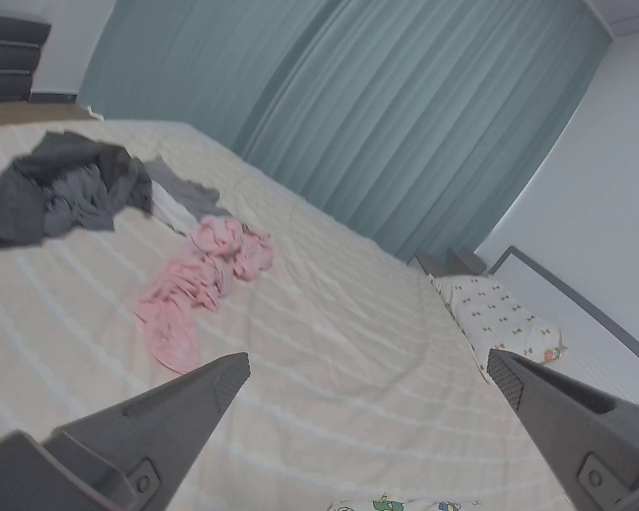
What's the camera depth reading for pixel (x=264, y=423)?
Approx. 33.0 cm.

What's the camera depth reading for pixel (x=229, y=108)?
Approx. 135.6 cm.

What's the camera depth reading for pixel (x=292, y=236)?
Approx. 87.9 cm.

